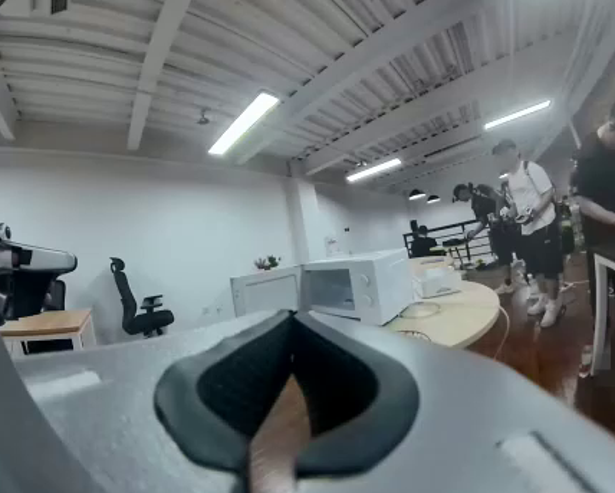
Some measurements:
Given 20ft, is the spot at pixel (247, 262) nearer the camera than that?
yes
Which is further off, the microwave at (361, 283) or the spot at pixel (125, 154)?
the spot at pixel (125, 154)
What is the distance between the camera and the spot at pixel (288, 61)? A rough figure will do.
5ft
